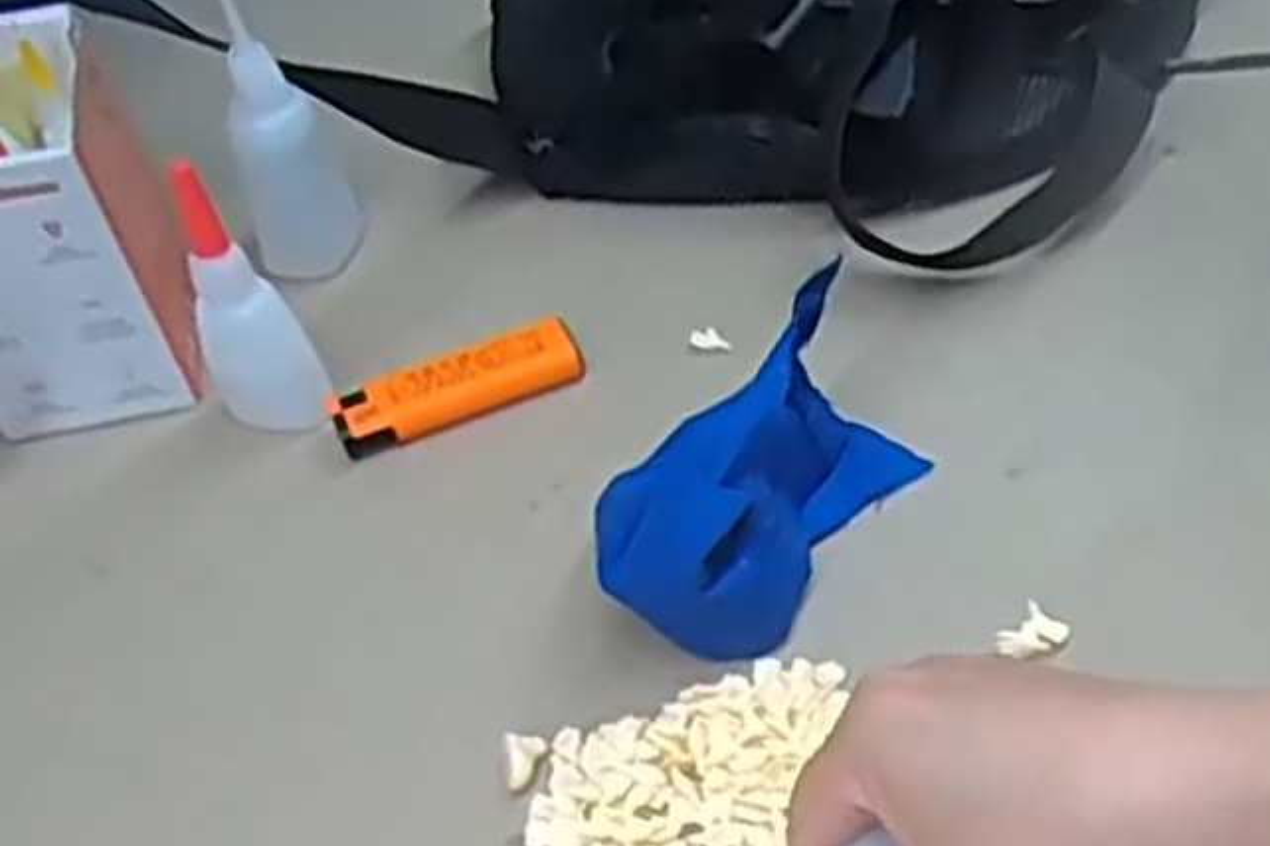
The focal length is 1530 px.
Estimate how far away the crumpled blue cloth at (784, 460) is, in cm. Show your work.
Opposite edges: (838, 271), (593, 524)
Real size ≈ 9.8 cm
Apparent size = √((838 − 593)² + (524 − 271)²) = 352 px
Depth = focal length × real size ÷ apparent size = 1530 × 9.8 ÷ 352 = 42.6 cm
